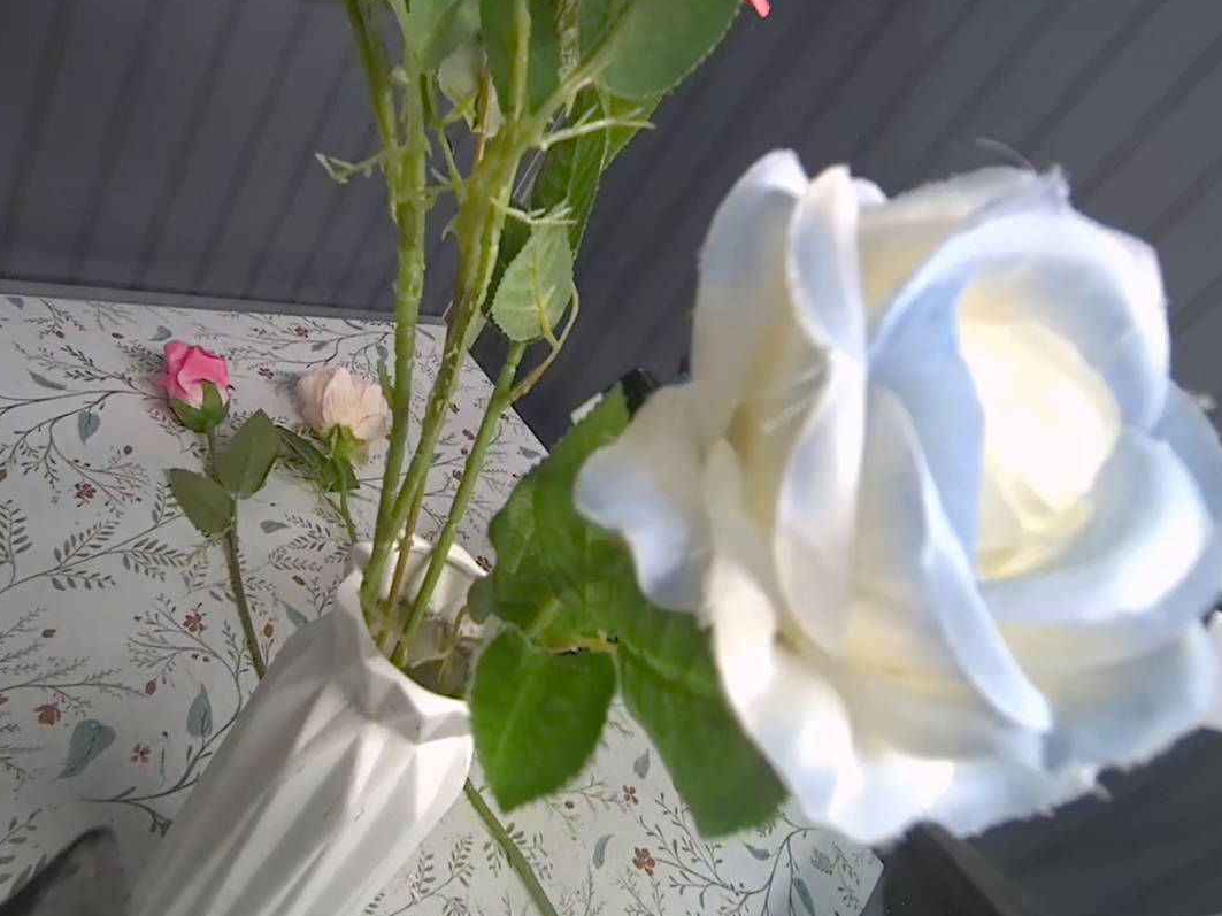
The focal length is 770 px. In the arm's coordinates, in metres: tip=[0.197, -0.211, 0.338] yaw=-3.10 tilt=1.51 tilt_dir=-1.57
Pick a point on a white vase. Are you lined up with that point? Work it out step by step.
White vase: pixel (335, 774)
Going straight down, the gripper lands: below the image
Gap right in the image ≈ 0.015 m
Gap up in the image ≈ 0.100 m
Image right, in the arm's axes = (cos(yaw), sin(yaw)) = (cos(-3.10), sin(-3.10)) = (-0.999, -0.042)
Image up, in the arm's axes = (-sin(yaw), cos(yaw)) = (0.042, -0.999)
Move = gap right × image right + gap up × image up = 0.015 × (-0.999, -0.042) + 0.100 × (0.042, -0.999) = (-0.011, -0.101) m
New position = tip + move = (0.197, -0.211) + (-0.011, -0.101) = (0.186, -0.312) m
Length of the move = √((-0.011)² + (-0.101)²) = 0.102 m
Lined up (within 0.02 m)? 0.102 ≥ 0.02, so no
